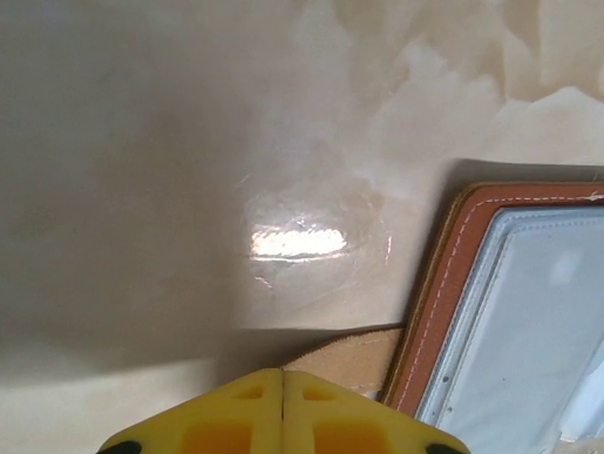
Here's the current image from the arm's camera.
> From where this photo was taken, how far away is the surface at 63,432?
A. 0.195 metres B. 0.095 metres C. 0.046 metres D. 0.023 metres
B.
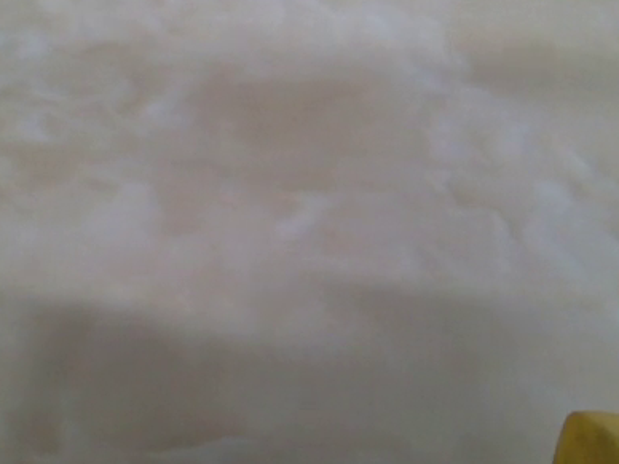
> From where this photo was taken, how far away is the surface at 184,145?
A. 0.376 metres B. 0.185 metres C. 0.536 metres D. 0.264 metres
B.
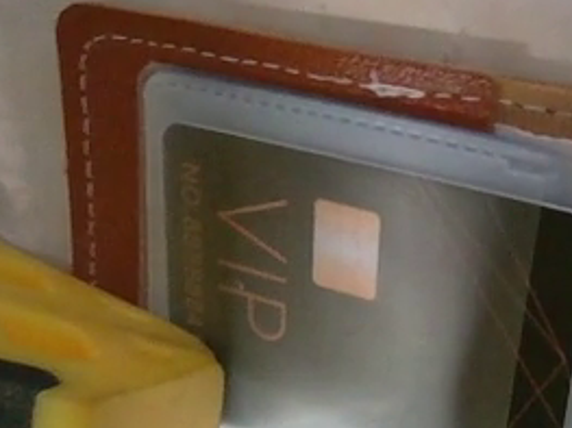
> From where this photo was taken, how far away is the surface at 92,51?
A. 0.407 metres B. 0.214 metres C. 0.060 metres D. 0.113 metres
D.
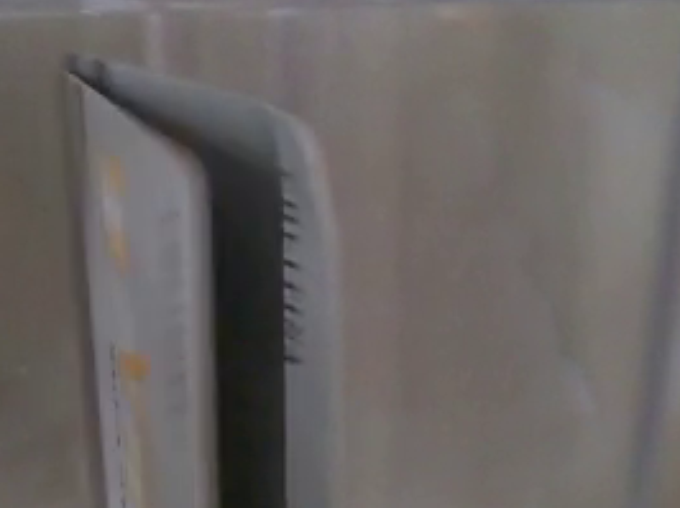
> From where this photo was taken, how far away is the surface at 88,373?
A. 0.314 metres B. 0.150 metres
B.
